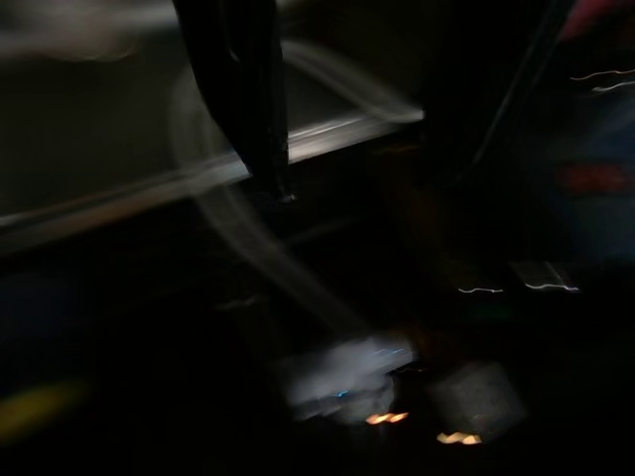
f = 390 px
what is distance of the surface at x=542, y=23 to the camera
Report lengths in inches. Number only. 2.5
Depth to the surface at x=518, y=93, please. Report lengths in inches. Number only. 2.8
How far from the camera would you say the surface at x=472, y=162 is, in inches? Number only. 3.4
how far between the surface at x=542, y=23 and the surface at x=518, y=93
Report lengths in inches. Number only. 0.4
